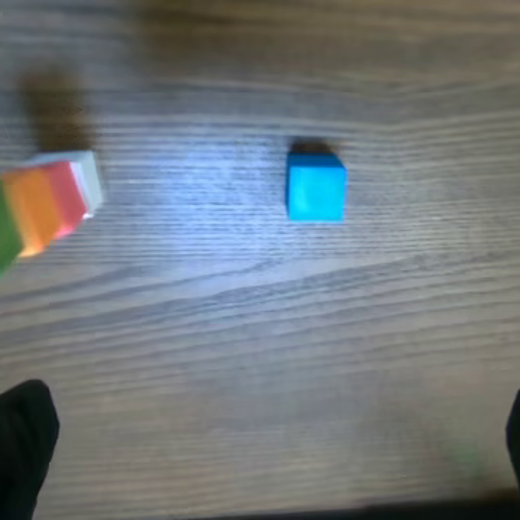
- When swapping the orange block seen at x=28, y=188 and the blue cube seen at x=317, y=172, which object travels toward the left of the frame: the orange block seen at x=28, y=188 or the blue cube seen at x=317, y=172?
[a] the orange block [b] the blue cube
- b
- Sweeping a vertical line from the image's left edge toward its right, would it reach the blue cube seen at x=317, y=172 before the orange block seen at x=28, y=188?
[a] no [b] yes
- a
